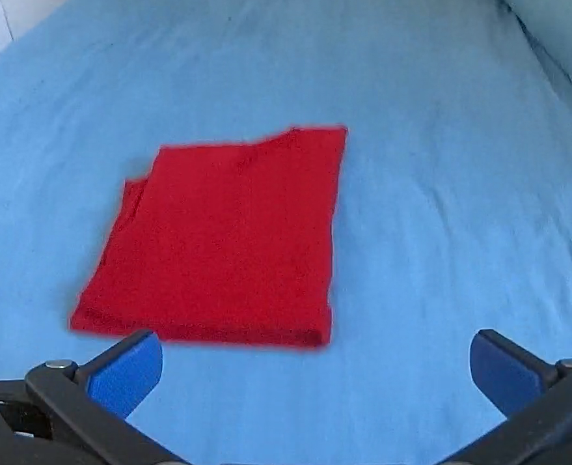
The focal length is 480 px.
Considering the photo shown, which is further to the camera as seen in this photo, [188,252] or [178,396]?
[188,252]

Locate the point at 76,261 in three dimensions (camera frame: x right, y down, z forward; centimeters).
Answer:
(-23.8, 3.2, 51.6)

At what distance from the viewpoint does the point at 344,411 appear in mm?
365

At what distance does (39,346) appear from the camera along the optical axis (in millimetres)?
433

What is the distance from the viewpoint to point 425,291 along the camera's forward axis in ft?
1.457

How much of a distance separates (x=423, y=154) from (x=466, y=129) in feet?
0.315

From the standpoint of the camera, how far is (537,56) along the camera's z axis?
801mm

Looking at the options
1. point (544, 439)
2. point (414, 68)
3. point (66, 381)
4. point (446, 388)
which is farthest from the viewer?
point (414, 68)

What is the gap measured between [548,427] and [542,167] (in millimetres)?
589

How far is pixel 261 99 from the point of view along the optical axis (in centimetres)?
73.9

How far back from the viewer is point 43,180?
0.642 m

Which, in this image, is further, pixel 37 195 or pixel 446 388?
pixel 37 195

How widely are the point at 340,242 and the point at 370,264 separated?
0.138 ft

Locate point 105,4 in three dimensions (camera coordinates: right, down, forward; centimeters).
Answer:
(-54.0, -66.5, 125.2)

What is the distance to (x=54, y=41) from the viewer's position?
42.73 inches

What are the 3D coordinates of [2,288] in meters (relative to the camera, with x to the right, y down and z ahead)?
(-0.330, 0.063, 0.494)

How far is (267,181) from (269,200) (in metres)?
0.034

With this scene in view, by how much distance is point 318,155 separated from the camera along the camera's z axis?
1.983ft

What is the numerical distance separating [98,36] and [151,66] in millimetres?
312

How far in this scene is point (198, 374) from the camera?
1.320ft

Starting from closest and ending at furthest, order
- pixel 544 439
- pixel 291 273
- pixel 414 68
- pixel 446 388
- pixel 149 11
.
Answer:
pixel 544 439, pixel 446 388, pixel 291 273, pixel 414 68, pixel 149 11

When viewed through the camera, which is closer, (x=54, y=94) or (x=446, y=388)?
(x=446, y=388)

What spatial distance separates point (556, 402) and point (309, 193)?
482 millimetres
